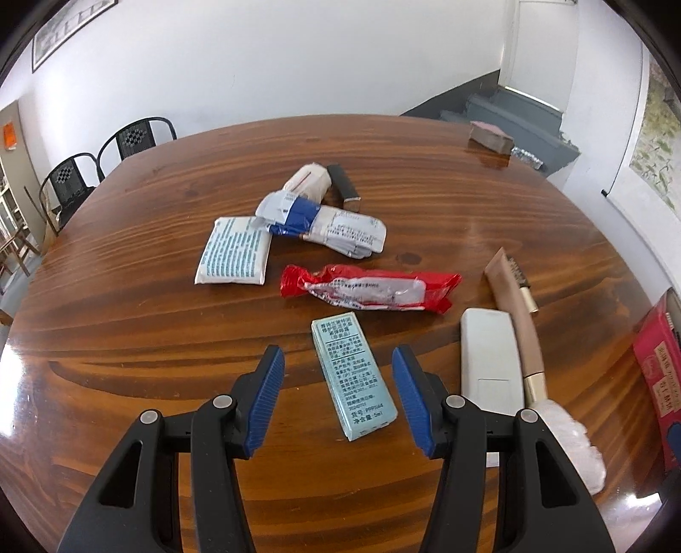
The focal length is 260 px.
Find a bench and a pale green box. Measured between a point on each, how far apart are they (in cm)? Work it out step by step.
Bench: at (127, 297), depth ~ 17.7 cm
Pale green box: at (353, 376), depth ~ 12.3 cm
Difference across the image ~ 19.5 cm
Depth difference = 17.7 - 12.3 = 5.4 cm
Straight-line distance = sqrt(difference across the image**2 + depth difference**2) = sqrt(19.5**2 + 5.4**2) = 20.2 cm
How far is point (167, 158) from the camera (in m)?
0.40
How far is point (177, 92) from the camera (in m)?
1.12
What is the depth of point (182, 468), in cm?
10.0
